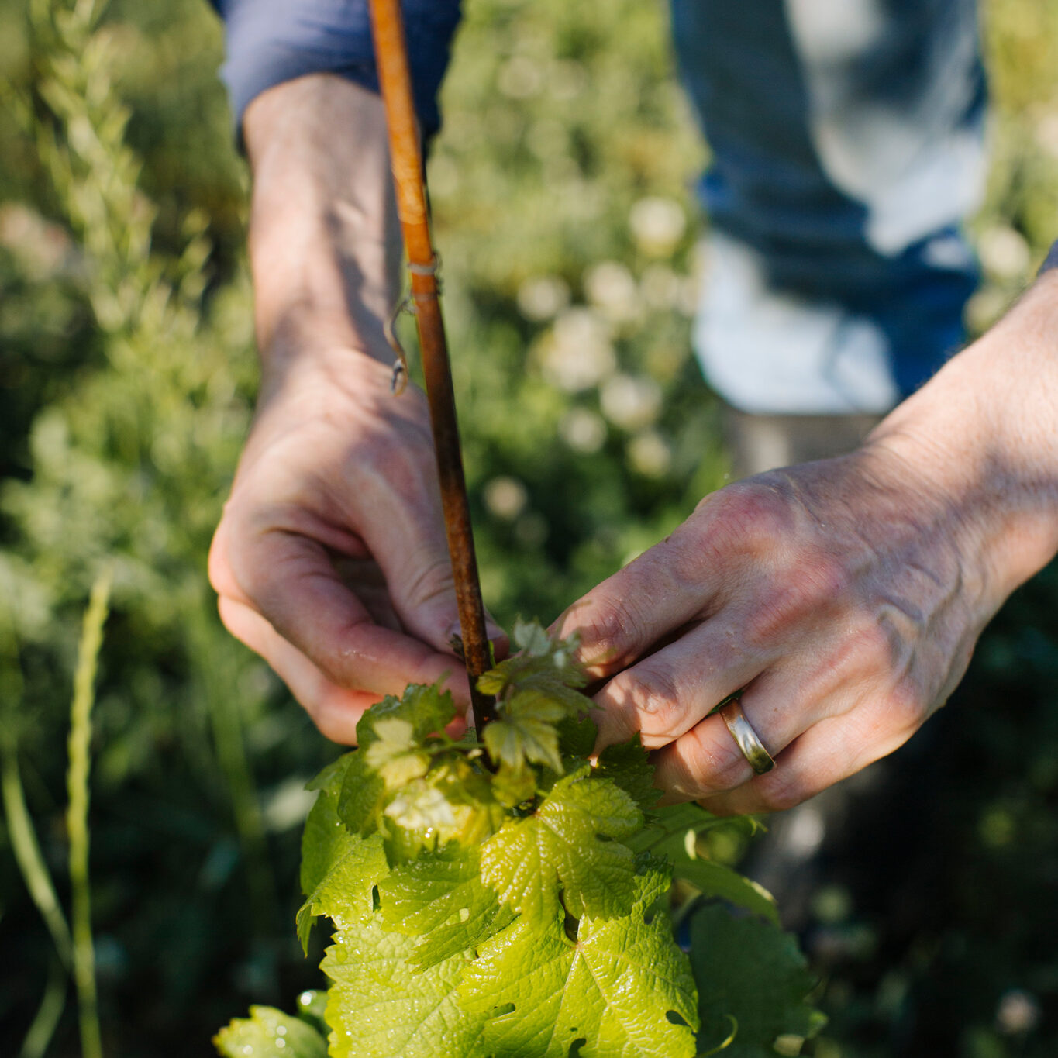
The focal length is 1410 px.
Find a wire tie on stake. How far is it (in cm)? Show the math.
Location: (397, 347)
Edges: (397, 396), (404, 294)
Span in the image = √((404 − 397)² + (396 − 294)²) = 102 px
Real span ≈ 2.6 cm
Depth = focal length × real span / span in the image = 1410 × 2.6 / 102 = 35.9 cm
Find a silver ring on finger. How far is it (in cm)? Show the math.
Location: (746, 738)
Edges: (726, 703), (766, 770)
Span in the image = √((766 − 726)² + (770 − 703)²) = 78 px
Real span ≈ 2.3 cm
Depth = focal length × real span / span in the image = 1410 × 2.3 / 78 = 41.6 cm
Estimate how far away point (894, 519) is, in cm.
42.7
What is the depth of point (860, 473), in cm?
43.5
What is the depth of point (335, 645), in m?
0.45
